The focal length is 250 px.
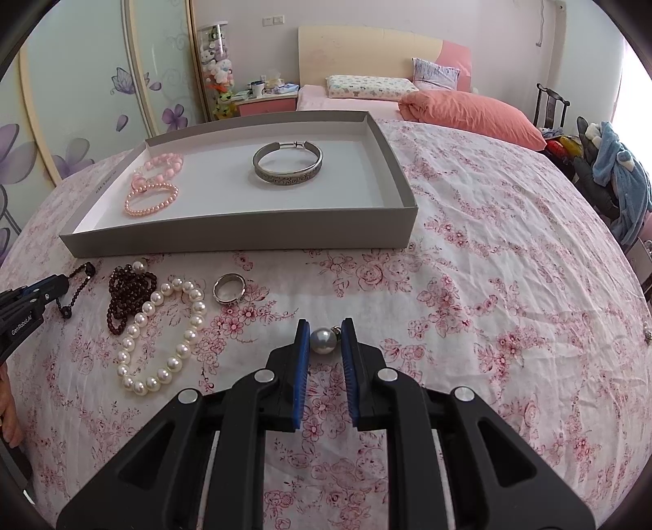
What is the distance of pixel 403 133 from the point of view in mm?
304

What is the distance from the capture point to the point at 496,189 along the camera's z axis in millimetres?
222

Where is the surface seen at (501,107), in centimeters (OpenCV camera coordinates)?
(85.7, -76.6, 82.1)

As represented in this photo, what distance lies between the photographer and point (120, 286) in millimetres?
142

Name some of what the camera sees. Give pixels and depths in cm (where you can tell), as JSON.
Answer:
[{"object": "pink floral cloth", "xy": [489, 285], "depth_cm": 14.4}, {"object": "silver ring", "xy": [229, 287]}, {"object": "silver bangle", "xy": [287, 164]}, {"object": "white pearl bracelet", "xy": [162, 334]}, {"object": "grey pearl earring", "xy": [323, 341], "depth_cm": 11.9}, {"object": "dark red bead bracelet", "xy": [126, 289]}]

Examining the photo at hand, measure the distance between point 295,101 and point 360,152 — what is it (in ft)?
5.60

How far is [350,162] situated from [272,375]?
220 millimetres

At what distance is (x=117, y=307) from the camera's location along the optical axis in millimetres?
132

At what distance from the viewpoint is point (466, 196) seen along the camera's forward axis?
20.9cm

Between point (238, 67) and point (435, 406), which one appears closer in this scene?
point (435, 406)

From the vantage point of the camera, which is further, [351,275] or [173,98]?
[173,98]

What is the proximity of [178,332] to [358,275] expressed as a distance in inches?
4.53

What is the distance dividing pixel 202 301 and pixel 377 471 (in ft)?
0.43

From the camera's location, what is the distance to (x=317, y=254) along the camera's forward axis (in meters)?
0.16

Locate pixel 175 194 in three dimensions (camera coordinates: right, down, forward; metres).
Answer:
(-0.149, -0.069, 0.210)

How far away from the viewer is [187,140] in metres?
0.28

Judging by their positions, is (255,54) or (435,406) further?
(255,54)

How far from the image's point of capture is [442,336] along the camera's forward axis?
0.409 ft
